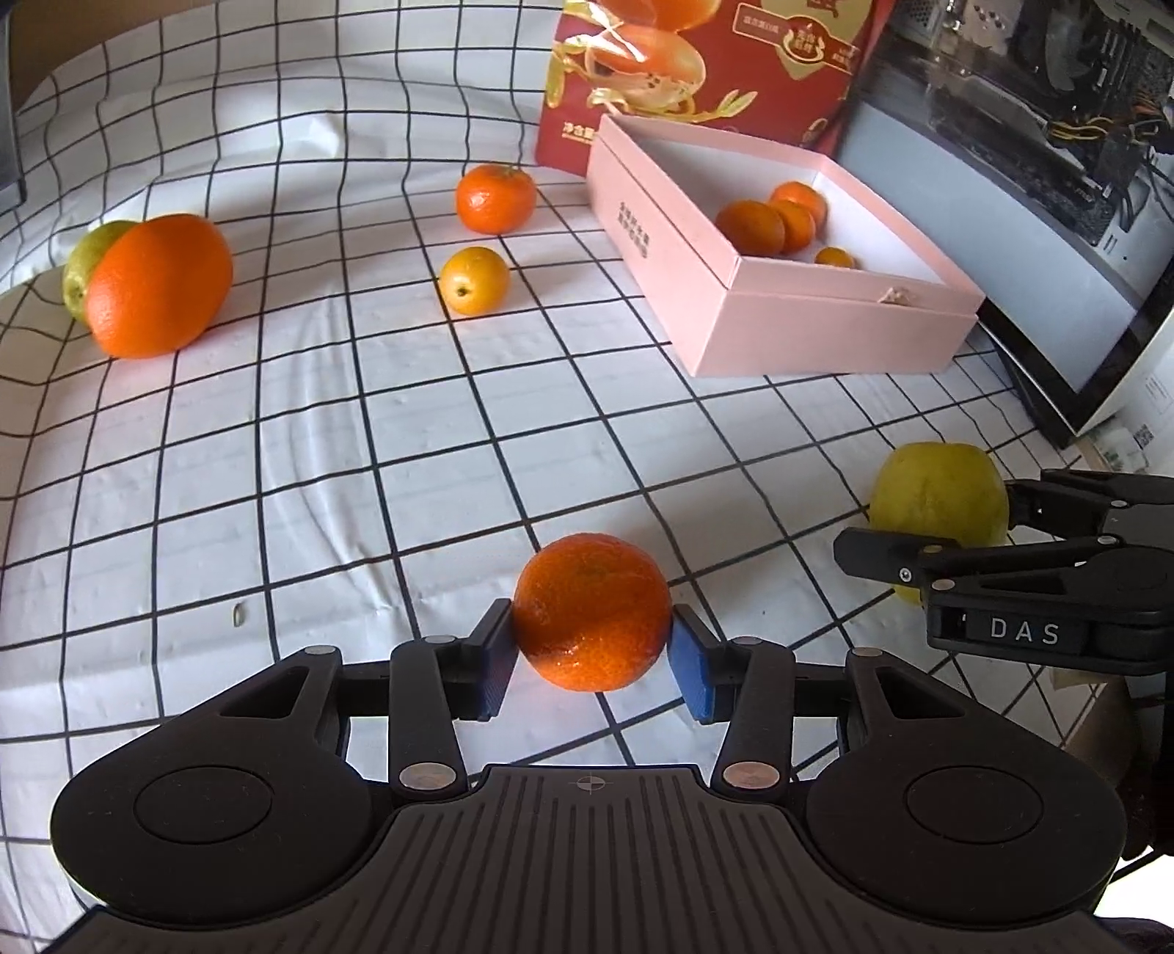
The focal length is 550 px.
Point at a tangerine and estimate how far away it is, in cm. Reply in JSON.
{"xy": [591, 613], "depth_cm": 12.9}
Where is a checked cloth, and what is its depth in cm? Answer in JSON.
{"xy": [294, 456], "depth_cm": 19.2}
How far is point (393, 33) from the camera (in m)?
0.288
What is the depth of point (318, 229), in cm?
29.0
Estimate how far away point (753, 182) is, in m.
0.365
